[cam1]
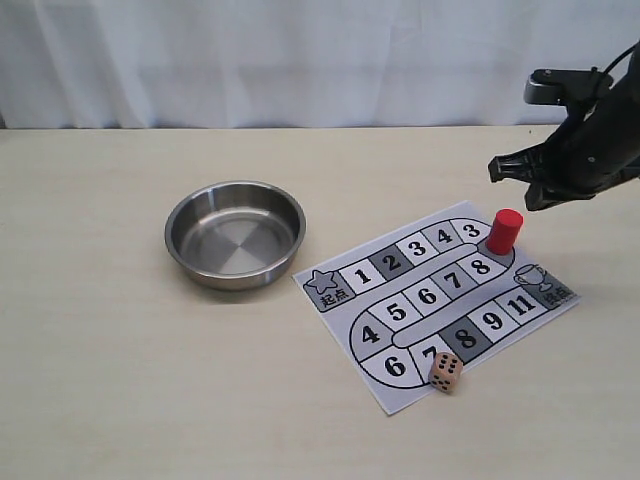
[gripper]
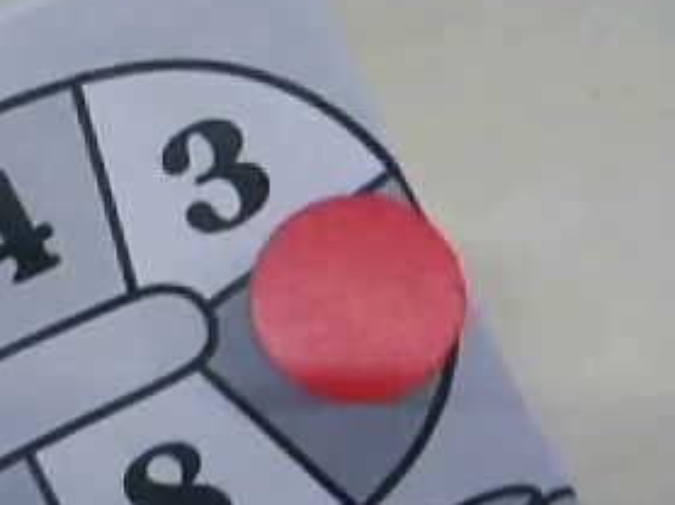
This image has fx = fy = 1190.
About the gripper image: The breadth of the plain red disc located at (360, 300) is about 0.03 metres.
